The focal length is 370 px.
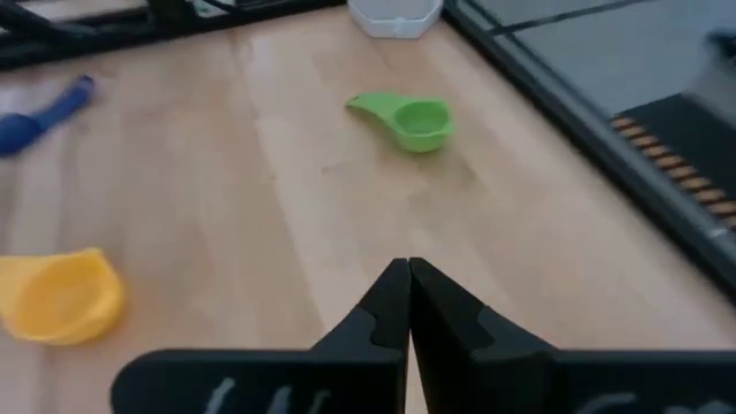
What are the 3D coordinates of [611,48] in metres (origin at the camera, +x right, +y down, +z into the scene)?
(1.270, -0.841, 1.939)

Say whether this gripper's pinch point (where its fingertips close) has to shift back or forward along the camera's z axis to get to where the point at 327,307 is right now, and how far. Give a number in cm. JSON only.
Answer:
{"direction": "forward", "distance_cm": 17.9}

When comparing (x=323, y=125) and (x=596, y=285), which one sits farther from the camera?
(x=323, y=125)

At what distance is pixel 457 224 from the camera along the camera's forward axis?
33.2 cm

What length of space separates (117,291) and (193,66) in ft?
1.048

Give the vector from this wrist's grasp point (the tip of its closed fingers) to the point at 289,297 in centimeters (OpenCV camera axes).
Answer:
(-7.4, 5.2, 18.4)

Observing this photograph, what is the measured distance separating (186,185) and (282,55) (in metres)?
0.225

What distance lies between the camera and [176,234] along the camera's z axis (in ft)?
1.073

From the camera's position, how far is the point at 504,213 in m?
0.339

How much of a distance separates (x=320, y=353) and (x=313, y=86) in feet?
1.462

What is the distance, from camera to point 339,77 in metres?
0.457

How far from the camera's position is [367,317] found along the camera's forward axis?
0.068m

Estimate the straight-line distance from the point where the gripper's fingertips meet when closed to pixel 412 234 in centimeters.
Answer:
21.9

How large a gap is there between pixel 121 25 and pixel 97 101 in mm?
133

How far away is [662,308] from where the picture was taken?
0.286 meters

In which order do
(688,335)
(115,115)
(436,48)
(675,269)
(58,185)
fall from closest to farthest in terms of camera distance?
(688,335) → (675,269) → (58,185) → (115,115) → (436,48)

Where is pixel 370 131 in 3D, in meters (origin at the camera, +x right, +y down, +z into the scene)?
(0.001, -0.083, 0.400)

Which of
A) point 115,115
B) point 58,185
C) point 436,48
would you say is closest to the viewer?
point 58,185

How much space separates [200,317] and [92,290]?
0.292 feet

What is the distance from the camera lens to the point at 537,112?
417mm

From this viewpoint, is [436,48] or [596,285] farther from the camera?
[436,48]

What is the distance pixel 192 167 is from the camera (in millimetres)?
373

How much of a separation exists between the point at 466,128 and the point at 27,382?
42.8cm

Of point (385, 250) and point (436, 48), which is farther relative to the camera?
point (436, 48)

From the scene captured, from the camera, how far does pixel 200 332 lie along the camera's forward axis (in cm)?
27.7

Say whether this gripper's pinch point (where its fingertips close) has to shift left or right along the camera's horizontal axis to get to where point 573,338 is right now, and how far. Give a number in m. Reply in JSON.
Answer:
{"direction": "right", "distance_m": 0.140}

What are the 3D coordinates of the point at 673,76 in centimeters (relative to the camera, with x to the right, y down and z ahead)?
(148.2, -64.5, 179.8)
